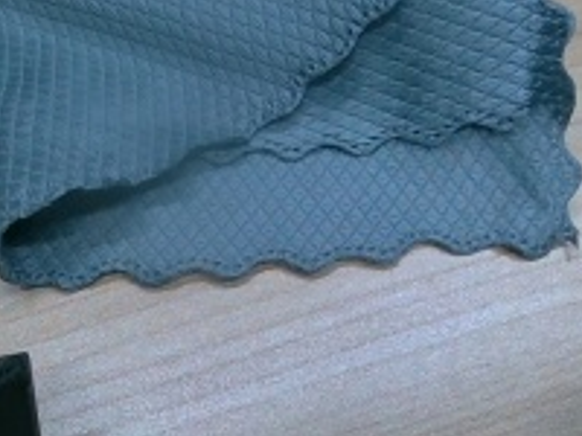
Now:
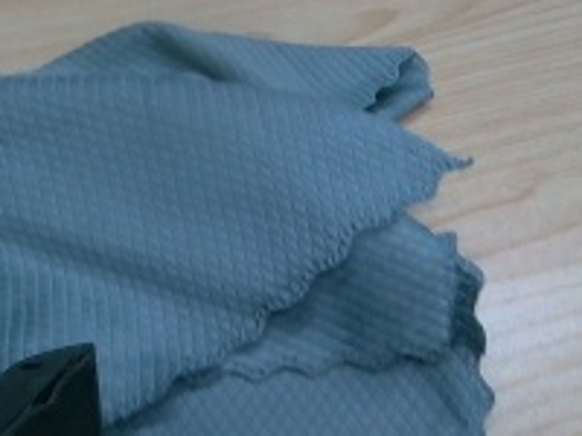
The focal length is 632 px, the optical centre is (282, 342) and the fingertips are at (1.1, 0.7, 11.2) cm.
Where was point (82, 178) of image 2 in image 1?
out of view
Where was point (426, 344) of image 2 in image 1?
[498, 109]
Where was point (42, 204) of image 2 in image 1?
out of view
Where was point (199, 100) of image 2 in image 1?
out of view
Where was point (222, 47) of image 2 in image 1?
out of view
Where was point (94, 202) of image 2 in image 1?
out of view
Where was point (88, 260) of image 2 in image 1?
[99, 26]
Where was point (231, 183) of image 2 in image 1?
out of view
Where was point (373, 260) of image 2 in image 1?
[435, 1]
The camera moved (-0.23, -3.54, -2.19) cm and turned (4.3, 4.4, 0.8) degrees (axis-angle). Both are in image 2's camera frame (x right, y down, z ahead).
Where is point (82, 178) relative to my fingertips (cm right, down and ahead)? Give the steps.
In image 1: out of view, so can't triangulate
Estimated depth ≈ 15.8 cm
Right of the camera = (x − centre x) × depth / focal length = (82 − 282) × 15.8 / 632 = -5.0 cm
Down from the camera = (y − centre y) × depth / focal length = (178 − 342) × 15.8 / 632 = -4.1 cm
From the fingertips = (right, down, depth) − fingertips = (-5.0, -4.1, 15.8) − (1.1, 0.7, 11.2) = (-6.1, -4.8, 4.6) cm
Between the fingers? no
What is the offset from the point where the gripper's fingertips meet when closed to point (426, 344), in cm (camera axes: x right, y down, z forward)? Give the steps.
In image 1: (498, 109)
Lens distortion: small
Without the rotation = (498, 109) rotated by (-4.3, -4.4, -0.8) degrees = (438, 164)
Disparity in y = 164 − 344 = -180 px
Pixels from centre = 164 − 342 = -178 px
Depth = (focal length × move down − pixels from centre × move ahead) / disparity = (632 × (-3.54) − (-178) × (-2.19)) / (-180) = (-2237.28 − 389.82) / (-180) = -2627.1 / (-180) = 14.6 cm
Right of the camera = (x − centre x) × depth / focal length = (426 − 282) × 14.6 / 632 = 3.3 cm
Down from the camera = (y − centre y) × depth / focal length = (344 − 342) × 14.6 / 632 = 0.0 cm
From the fingertips = (right, down, depth) − fingertips = (3.3, 0.0, 14.6) − (1.1, 0.7, 11.2) = (2.2, -0.7, 3.4) cm
Between the fingers? no
